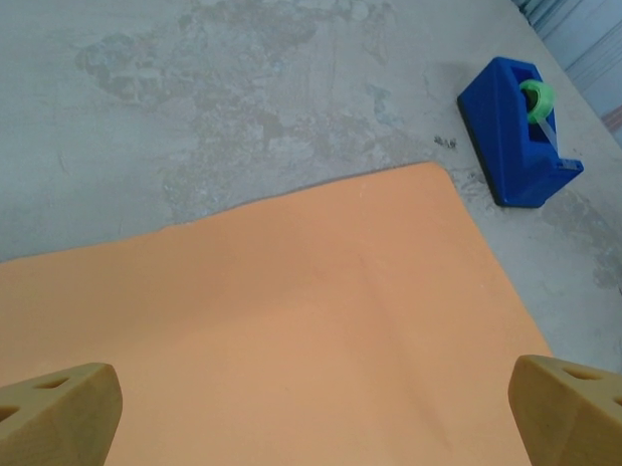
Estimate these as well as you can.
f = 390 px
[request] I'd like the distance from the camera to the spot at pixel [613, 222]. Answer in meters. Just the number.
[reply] 0.472
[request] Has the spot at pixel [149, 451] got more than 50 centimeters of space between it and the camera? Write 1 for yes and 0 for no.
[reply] 0
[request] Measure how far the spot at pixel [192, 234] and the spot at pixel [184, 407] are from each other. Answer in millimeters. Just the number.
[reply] 117
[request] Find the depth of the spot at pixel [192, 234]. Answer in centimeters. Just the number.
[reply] 28.6
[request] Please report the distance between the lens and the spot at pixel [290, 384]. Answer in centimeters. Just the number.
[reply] 26.3
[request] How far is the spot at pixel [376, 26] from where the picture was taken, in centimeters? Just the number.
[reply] 48.3
